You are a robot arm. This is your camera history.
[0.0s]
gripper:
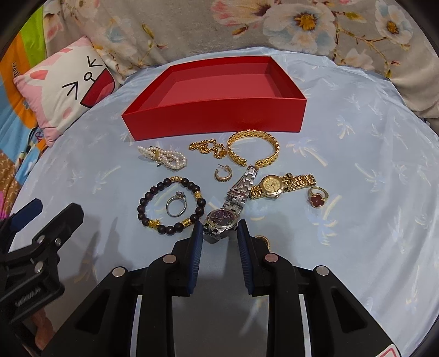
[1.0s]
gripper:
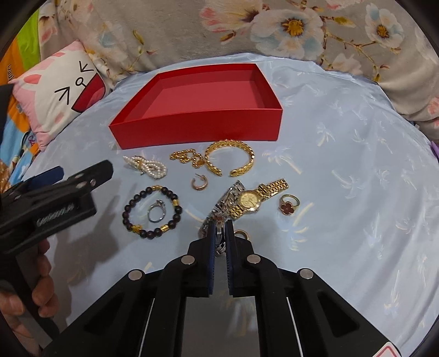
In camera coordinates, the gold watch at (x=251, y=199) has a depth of 16.2cm.
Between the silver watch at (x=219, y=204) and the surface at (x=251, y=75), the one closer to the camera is the silver watch at (x=219, y=204).
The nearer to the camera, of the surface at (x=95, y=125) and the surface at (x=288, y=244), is the surface at (x=288, y=244).
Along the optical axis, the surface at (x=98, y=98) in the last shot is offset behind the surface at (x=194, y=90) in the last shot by 12.0cm.
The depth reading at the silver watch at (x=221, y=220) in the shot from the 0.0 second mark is 12.7cm.
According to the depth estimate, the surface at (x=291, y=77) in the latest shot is 32.8cm from the camera.
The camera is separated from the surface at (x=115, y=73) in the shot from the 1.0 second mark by 46.4cm.
